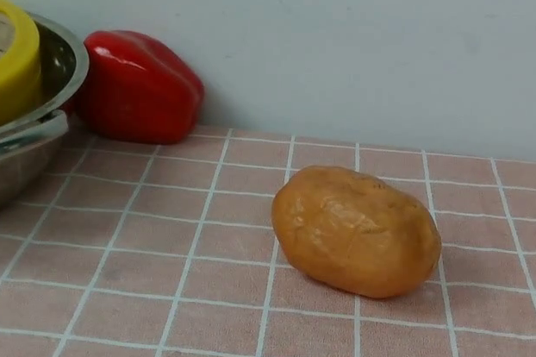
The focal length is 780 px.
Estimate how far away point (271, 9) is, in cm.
54.5
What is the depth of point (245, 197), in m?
0.509
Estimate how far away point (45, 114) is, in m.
0.445
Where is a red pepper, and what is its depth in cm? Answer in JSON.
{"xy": [140, 97], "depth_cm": 54.5}
